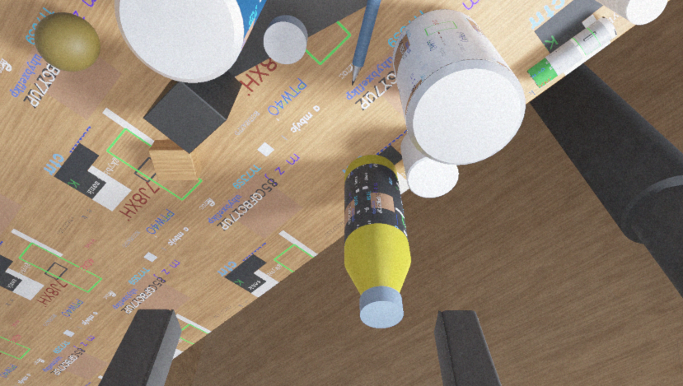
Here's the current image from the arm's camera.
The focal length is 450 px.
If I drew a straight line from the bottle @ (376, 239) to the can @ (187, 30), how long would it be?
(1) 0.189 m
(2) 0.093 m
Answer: (1) 0.189 m
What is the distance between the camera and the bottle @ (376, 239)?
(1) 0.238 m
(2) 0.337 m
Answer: (2) 0.337 m
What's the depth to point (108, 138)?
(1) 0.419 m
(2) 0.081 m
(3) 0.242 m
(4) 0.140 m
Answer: (1) 0.419 m
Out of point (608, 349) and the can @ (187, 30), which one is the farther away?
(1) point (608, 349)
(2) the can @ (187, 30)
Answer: (1) point (608, 349)
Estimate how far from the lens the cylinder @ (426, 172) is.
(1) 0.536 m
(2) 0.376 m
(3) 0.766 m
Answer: (2) 0.376 m
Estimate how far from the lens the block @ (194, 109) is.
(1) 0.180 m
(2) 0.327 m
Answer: (2) 0.327 m
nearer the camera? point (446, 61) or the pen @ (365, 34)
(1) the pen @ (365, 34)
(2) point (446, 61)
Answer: (2) point (446, 61)
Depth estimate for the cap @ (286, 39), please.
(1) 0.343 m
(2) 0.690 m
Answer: (1) 0.343 m
